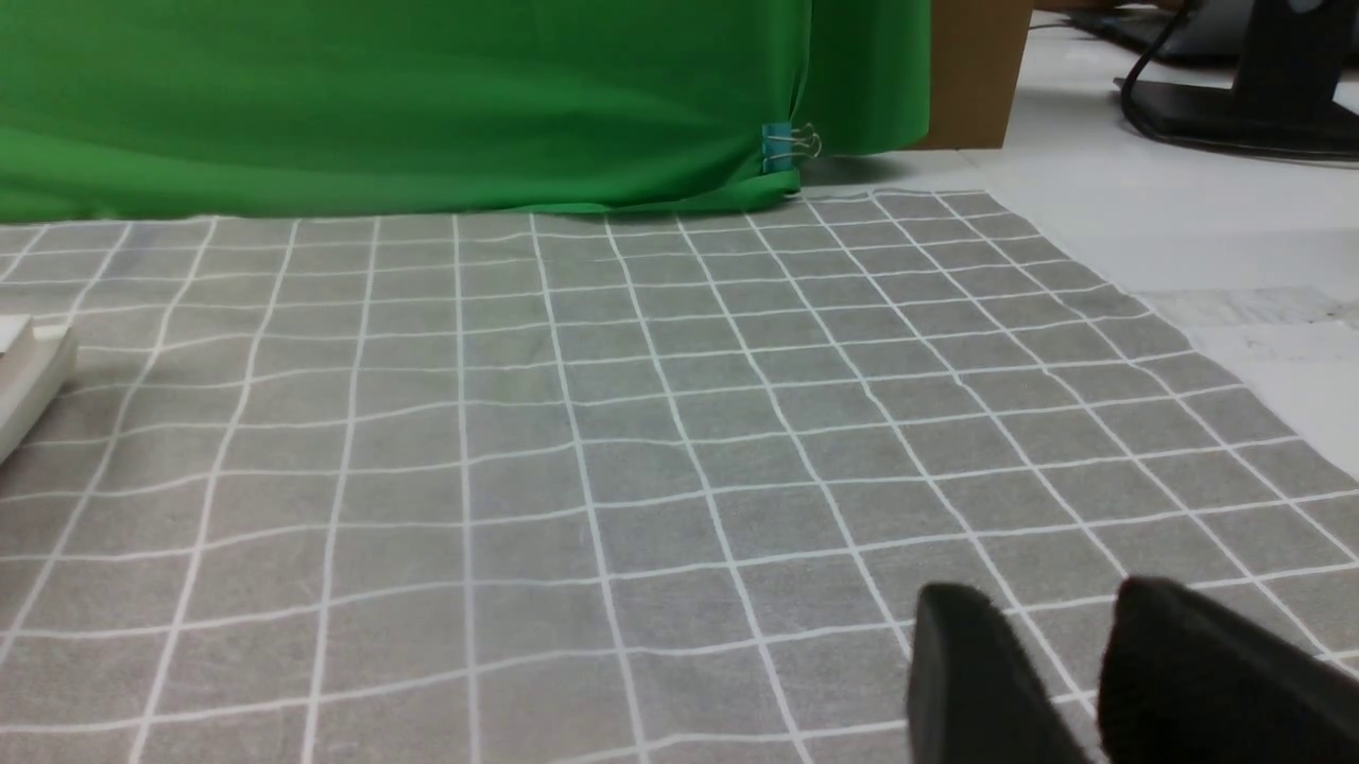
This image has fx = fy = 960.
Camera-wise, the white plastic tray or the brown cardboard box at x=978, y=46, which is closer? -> The white plastic tray.
